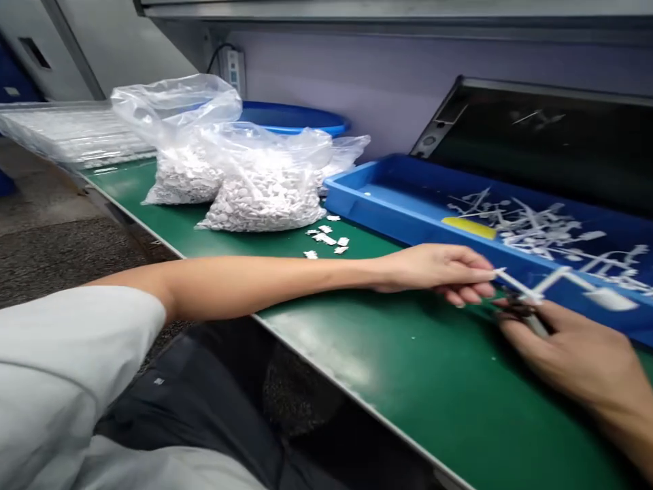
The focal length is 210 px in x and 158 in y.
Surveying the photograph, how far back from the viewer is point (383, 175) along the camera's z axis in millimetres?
648

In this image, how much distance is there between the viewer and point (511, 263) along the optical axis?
34.5cm

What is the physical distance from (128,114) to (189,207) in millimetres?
178

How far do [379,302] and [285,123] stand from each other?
709 mm

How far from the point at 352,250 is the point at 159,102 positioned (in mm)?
427

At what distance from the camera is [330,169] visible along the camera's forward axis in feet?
1.593

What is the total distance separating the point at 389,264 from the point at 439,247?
0.073 m

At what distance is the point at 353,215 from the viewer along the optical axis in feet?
1.365

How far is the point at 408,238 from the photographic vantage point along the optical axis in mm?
395

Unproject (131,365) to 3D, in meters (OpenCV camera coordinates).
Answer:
(-0.125, 0.103, 0.115)

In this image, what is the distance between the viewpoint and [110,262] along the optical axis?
1.153 metres

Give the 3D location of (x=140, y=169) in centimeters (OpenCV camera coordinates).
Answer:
(-45.4, -24.5, 45.2)

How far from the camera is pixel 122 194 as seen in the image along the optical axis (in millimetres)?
423

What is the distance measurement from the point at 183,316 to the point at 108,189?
51.6cm

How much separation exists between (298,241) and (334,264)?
13.5cm

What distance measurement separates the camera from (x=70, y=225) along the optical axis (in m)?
1.241

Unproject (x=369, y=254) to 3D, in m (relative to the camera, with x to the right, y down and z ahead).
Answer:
(0.065, 0.021, 0.357)

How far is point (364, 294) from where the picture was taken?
286mm
